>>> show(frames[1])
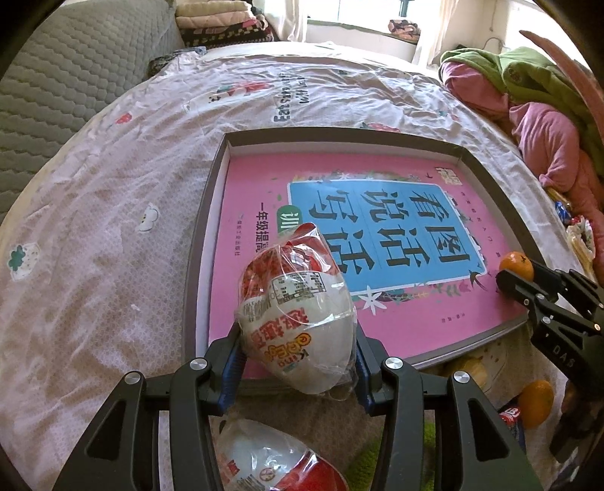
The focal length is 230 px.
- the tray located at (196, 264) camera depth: 5.2 inches
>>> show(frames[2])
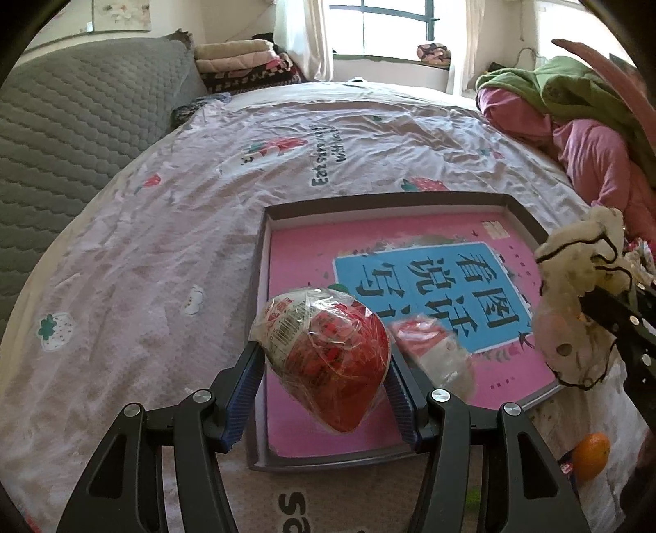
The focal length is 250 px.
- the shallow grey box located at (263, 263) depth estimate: 8.3 inches
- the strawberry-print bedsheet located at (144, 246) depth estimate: 9.9 inches
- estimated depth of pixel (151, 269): 8.9 inches
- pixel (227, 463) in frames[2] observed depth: 4.8 inches
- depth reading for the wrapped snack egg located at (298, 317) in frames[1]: 3.0 inches
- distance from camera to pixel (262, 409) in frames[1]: 4.4 inches
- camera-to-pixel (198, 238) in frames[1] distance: 5.5 inches
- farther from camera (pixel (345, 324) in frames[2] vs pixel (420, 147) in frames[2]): pixel (420, 147) in frames[2]
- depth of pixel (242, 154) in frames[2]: 15.4 inches
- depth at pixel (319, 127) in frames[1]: 8.5 inches
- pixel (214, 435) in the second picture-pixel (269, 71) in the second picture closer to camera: pixel (214, 435) in the second picture
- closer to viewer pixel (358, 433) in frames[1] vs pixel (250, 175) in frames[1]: pixel (358, 433) in frames[1]
